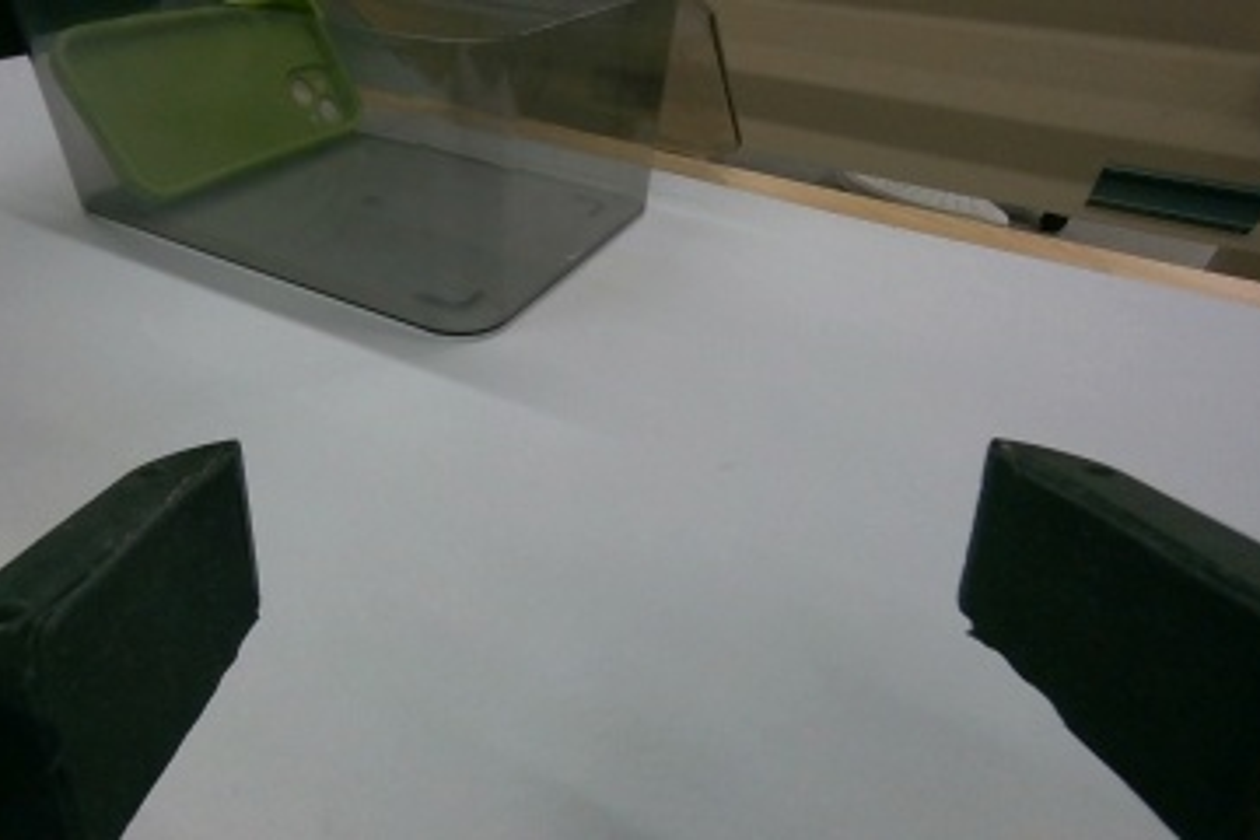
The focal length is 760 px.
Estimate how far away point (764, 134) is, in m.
1.388
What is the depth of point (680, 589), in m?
0.185
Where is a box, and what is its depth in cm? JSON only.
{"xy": [386, 148], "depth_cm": 23.6}
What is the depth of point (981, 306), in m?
0.309
